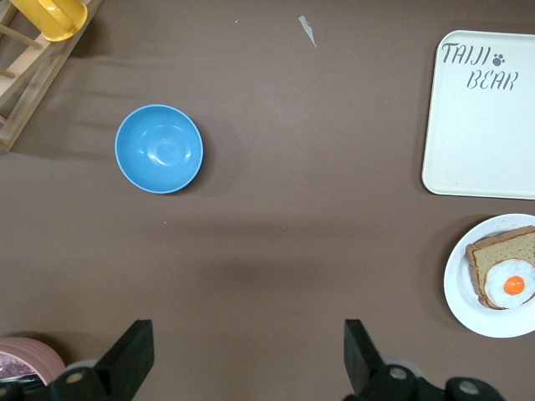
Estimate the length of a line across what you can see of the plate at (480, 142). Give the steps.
Physical span ≈ 26.7 cm
Edges: (478, 32), (478, 195)
Span in pixels = 195 − 32 = 163 px
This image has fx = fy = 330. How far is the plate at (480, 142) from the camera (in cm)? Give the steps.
Depth = focal length × physical span ÷ span in pixels = 330 × 26.7 ÷ 163 = 54.1 cm
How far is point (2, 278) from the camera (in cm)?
57.1
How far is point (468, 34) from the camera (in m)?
0.517
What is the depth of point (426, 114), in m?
0.538
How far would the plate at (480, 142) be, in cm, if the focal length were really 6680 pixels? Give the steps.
Depth = focal length × physical span ÷ span in pixels = 6680 × 26.7 ÷ 163 = 1094.2 cm
